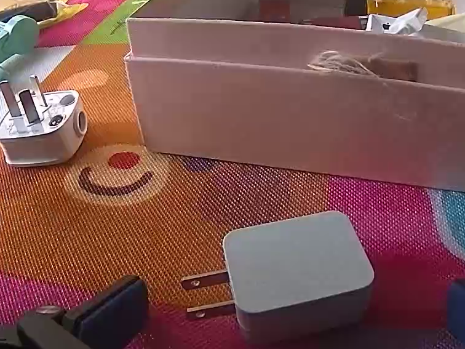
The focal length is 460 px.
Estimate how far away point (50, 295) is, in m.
0.152
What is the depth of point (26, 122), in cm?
19.6
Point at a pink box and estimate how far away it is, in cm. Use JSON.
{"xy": [370, 122], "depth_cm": 18.0}
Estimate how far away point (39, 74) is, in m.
0.281
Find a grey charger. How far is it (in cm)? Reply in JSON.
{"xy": [299, 276], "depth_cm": 13.7}
